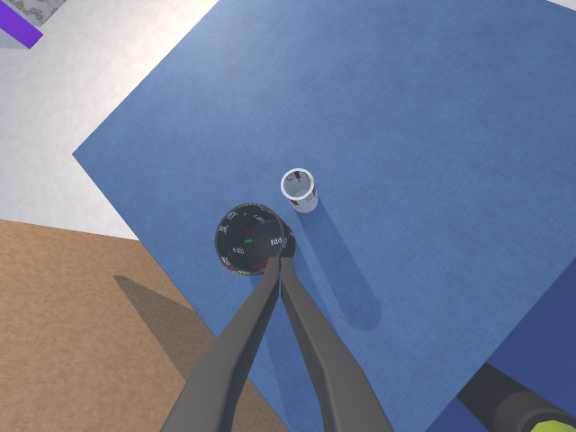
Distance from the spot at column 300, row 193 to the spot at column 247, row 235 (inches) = 5in
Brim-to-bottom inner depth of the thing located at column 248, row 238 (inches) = 4in
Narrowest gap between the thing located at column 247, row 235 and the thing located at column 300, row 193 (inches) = 1in
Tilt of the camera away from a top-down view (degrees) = 17°
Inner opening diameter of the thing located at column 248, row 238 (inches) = 4in
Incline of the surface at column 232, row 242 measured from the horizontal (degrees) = 89°
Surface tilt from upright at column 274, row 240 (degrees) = 90°
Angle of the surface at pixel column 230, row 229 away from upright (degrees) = 1°
